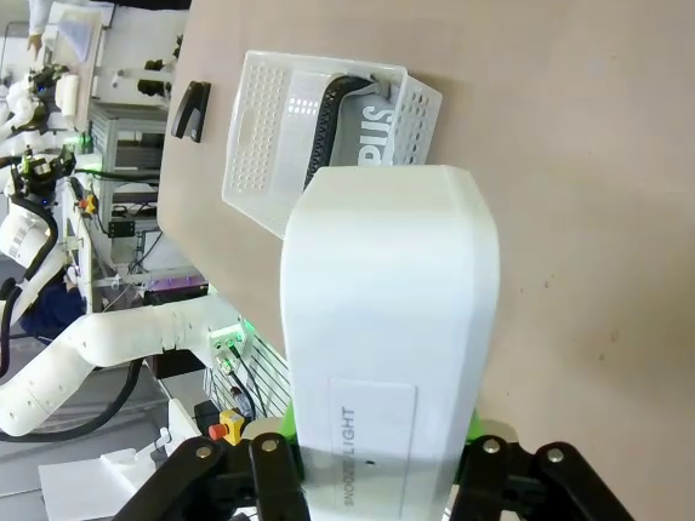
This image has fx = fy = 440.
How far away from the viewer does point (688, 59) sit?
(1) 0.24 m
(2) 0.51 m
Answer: (1) 0.24 m
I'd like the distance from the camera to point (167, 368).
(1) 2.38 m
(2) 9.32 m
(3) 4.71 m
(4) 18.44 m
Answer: (1) 2.38 m
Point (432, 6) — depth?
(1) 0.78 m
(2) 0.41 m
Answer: (2) 0.41 m
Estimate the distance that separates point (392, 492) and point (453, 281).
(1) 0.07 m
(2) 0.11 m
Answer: (1) 0.07 m
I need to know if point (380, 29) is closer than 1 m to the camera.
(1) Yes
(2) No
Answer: (1) Yes
